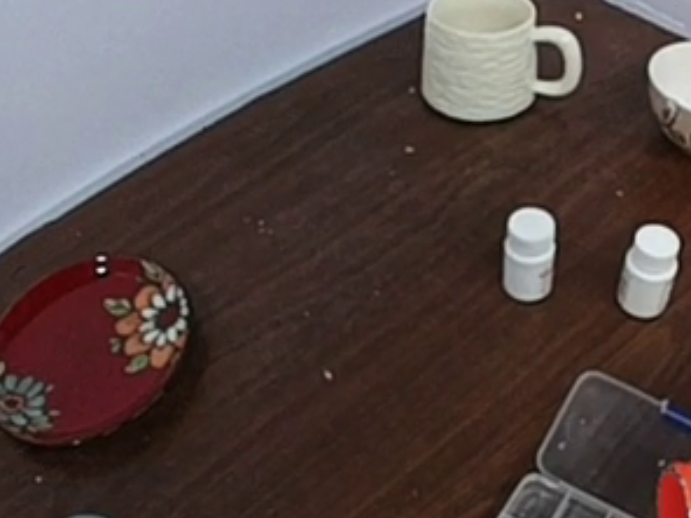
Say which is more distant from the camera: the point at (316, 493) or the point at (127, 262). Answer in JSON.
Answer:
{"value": "point at (127, 262)"}
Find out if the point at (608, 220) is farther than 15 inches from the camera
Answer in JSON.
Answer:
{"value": true}
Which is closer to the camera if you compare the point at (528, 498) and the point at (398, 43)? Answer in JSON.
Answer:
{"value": "point at (528, 498)"}
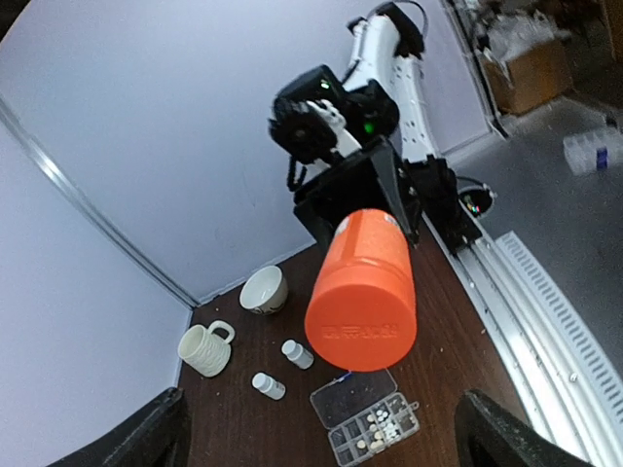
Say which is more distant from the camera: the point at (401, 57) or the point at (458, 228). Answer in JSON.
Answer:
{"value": "point at (458, 228)"}
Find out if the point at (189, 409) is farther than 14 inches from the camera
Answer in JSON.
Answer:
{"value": true}
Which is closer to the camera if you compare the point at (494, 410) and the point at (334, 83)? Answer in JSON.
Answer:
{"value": "point at (494, 410)"}
